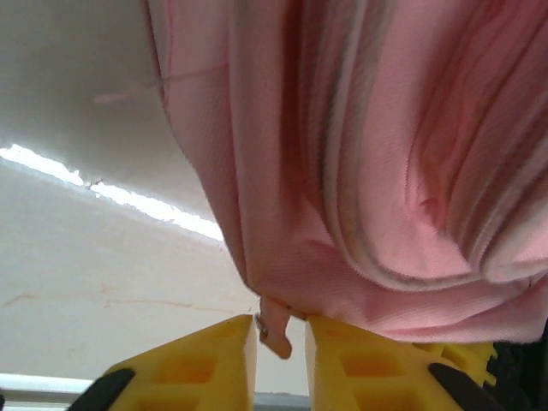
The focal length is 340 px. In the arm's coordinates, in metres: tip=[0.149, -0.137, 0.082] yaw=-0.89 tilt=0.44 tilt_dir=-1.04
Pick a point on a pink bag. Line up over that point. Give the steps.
Pink bag: at (364, 141)
Where the gripper would land: (277, 326)
Offset right in the image: about 0.020 m
Offset up in the image: about 0.052 m
Image right, in the arm's axes = (cos(yaw), sin(yaw)) = (cos(-0.89), sin(-0.89)) = (0.629, -0.777)
Image up, in the arm's axes = (-sin(yaw), cos(yaw)) = (0.777, 0.629)
Move = offset right * image right + offset up * image up = 0.020 * (0.629, -0.777) + 0.052 * (0.777, 0.629) = (0.053, 0.017) m
Target = tip + move = (0.149, -0.137) + (0.053, 0.017) = (0.202, -0.120) m
Length of the move = sqrt(0.053^2 + 0.017^2) = 0.056 m
Lined up before moving (within 0.02 m)? 0.056 >= 0.02, so no
